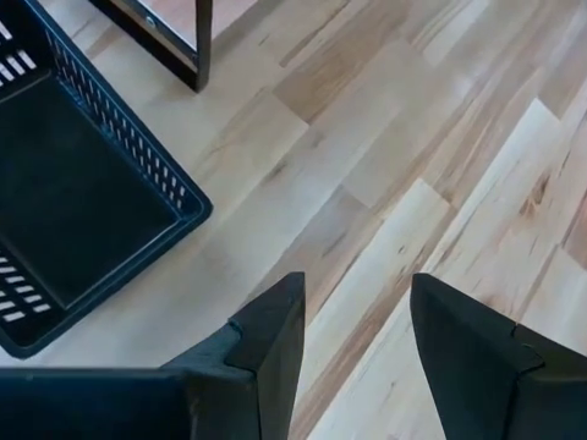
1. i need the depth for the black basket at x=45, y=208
Roughly 25 centimeters.
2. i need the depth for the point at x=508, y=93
Roughly 34 centimeters.
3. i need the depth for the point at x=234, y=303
Roughly 26 centimeters.
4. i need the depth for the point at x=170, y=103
Roughly 28 centimeters.
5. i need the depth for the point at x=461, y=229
Roughly 30 centimeters.
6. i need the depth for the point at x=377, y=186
Roughly 30 centimeters.
